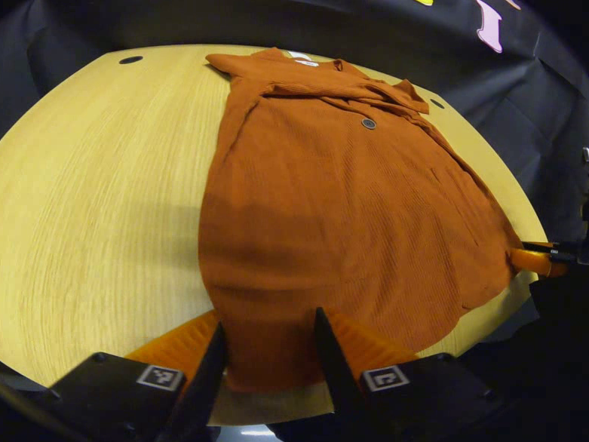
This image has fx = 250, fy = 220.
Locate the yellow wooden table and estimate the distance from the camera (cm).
(84,204), 13.7 centimetres
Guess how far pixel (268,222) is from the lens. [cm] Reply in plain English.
The depth is 16.7 centimetres.
